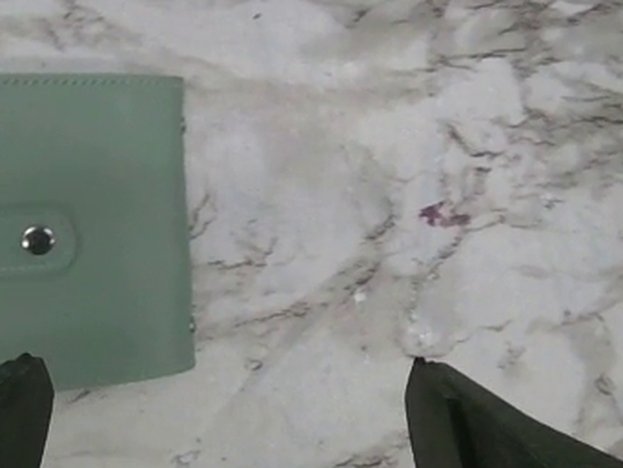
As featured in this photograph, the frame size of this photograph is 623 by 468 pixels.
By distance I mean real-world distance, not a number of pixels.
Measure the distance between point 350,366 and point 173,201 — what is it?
0.350 feet

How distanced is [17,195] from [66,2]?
6.8 cm

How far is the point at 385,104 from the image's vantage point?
29.3 centimetres

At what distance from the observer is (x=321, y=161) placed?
28.4cm

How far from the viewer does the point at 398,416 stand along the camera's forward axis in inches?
12.29

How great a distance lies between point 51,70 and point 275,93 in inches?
3.21

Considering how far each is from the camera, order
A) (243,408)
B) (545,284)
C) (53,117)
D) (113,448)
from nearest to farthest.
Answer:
(53,117) → (113,448) → (243,408) → (545,284)

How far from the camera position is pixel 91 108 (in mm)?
231

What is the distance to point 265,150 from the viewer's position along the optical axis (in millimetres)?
274

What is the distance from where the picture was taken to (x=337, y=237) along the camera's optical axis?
0.953 ft

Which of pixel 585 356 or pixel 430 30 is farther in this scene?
pixel 585 356

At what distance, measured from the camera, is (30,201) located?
225 mm

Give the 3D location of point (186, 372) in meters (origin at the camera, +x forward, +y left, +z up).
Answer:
(0.270, 0.048, -0.053)

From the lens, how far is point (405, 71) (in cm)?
29.5

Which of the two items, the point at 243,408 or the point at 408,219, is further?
the point at 408,219

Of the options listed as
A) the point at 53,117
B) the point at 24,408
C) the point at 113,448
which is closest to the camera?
the point at 24,408

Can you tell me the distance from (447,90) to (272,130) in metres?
0.079

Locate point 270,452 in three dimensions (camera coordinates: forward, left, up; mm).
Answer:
(289, 17, -90)

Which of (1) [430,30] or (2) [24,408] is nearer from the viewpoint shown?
(2) [24,408]

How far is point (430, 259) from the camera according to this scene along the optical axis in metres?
0.310

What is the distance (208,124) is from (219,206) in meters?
0.030

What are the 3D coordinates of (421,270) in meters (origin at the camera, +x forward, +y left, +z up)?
(0.309, -0.046, -0.016)

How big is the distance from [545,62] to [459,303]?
4.35 inches
